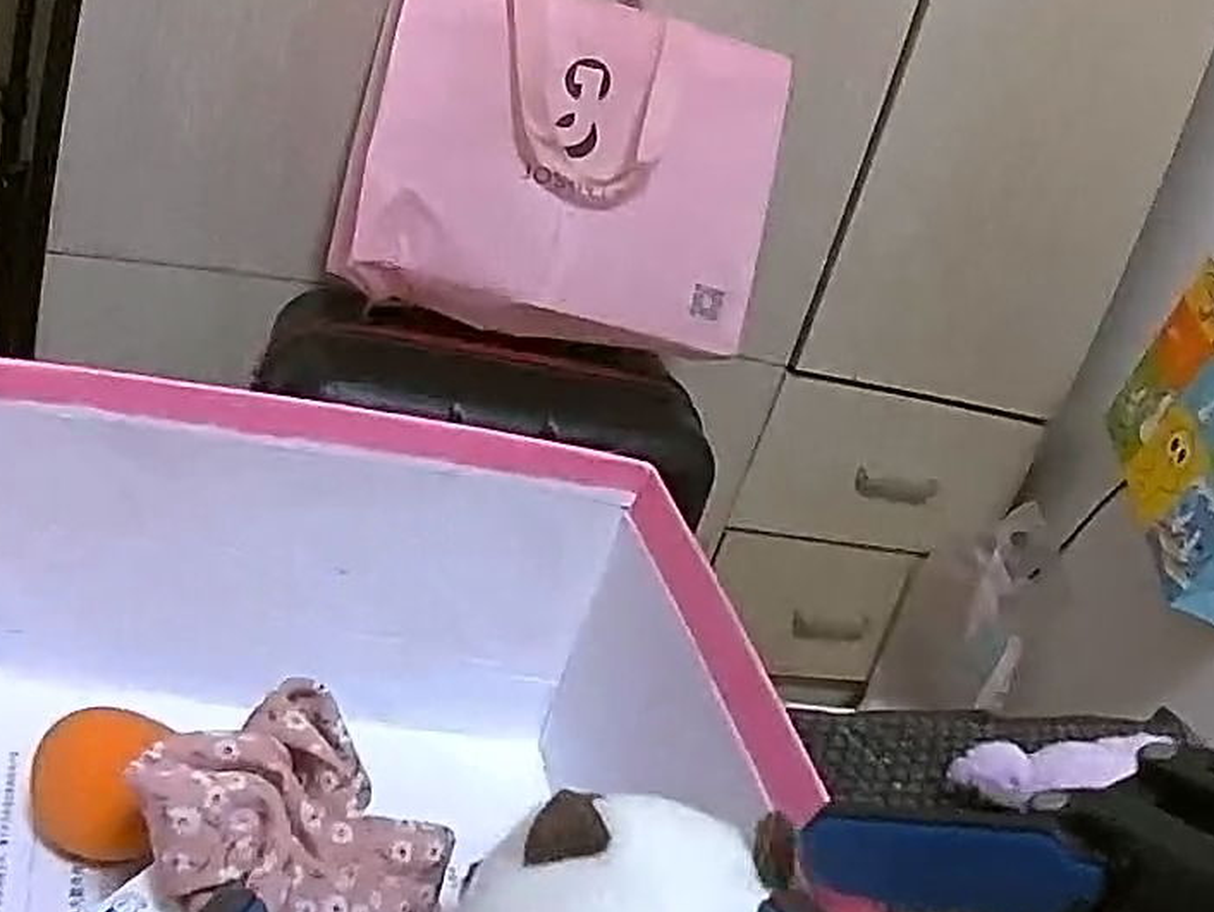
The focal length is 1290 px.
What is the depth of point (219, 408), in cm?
33.0
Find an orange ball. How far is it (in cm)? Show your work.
Location: (90, 782)
Edges: (79, 864), (109, 707)
Span in pixels = √((109 − 79)² + (864 − 707)²) = 160 px
Real span ≈ 4.1 cm
Depth = focal length × real span / span in pixels = 1290 × 4.1 / 160 = 33.1 cm
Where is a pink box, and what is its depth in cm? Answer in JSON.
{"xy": [666, 570], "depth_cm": 34.4}
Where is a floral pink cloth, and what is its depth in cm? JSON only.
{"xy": [296, 828], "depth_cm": 28.0}
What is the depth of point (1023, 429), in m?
1.315
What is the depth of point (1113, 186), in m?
1.145
